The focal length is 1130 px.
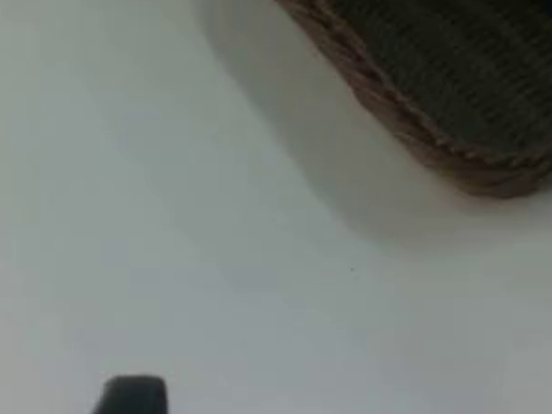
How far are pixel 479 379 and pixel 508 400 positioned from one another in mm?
13

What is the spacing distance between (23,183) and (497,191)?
20.6 cm

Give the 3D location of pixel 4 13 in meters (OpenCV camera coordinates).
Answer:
(-0.138, -0.098, 0.566)

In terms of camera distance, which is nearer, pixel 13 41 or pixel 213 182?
pixel 213 182

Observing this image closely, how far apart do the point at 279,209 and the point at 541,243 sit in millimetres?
110

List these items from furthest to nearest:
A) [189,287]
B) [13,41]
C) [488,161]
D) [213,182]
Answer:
[13,41] > [213,182] > [189,287] > [488,161]

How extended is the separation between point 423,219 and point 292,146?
0.223ft

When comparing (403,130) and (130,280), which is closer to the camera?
(403,130)

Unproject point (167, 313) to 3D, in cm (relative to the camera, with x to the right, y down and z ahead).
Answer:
(-4.4, 4.3, 46.0)

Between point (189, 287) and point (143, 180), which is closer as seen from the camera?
point (189, 287)

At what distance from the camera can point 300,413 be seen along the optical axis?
1.428 feet

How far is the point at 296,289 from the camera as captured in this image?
468 millimetres

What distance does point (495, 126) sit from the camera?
0.502m

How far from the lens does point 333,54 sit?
46.6 cm

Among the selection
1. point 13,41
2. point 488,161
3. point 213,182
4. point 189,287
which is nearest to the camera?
point 488,161

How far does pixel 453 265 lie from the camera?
18.80 inches

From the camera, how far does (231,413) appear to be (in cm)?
43.4

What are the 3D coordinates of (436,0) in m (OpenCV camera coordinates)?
(0.078, -0.100, 0.553)

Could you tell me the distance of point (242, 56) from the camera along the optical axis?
1.803ft

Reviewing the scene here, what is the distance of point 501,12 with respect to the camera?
550 mm

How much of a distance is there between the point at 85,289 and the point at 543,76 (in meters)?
0.228

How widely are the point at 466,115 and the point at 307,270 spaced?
4.05 inches

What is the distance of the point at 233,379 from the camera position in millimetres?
443
